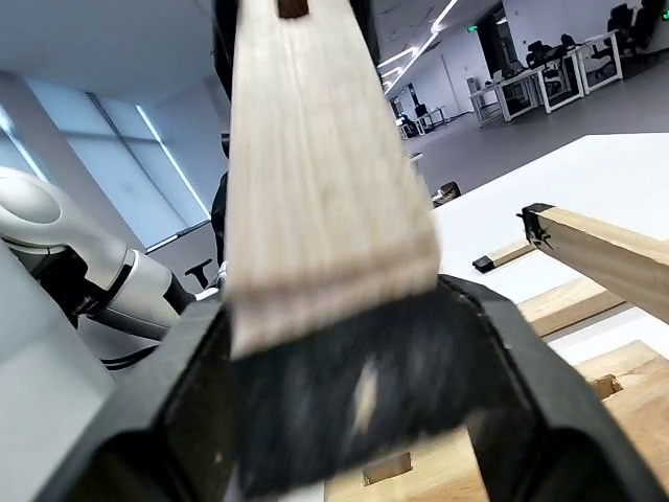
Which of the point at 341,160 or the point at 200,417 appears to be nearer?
the point at 200,417

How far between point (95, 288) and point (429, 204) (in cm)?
31.5

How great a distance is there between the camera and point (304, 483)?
0.07 metres

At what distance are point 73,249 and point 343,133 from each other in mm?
281

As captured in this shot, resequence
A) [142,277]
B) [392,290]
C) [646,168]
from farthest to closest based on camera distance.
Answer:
[646,168] → [142,277] → [392,290]

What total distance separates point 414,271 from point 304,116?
0.06 meters

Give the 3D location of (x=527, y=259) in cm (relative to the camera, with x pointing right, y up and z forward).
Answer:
(23.0, 0.9, 40.1)

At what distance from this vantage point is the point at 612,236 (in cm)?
12.6

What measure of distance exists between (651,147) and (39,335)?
0.78 meters

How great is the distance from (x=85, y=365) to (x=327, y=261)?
0.730ft

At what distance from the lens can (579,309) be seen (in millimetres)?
275

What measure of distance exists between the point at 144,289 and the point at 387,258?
0.31m

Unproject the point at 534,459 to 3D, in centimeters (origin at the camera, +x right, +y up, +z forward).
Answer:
(3.1, -3.1, 5.2)

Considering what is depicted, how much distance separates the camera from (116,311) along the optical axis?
0.985 feet

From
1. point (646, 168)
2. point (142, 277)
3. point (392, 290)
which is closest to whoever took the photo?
point (392, 290)

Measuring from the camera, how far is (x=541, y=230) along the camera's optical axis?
161mm

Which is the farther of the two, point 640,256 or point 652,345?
point 652,345

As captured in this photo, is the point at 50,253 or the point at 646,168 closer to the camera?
the point at 50,253

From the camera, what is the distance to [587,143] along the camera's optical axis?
0.65m

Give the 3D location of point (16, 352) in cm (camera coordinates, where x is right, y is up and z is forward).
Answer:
(-18.8, -4.9, 17.9)

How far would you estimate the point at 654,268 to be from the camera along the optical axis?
11.0 cm

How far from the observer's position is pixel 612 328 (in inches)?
10.16

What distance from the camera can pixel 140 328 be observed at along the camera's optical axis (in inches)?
12.43
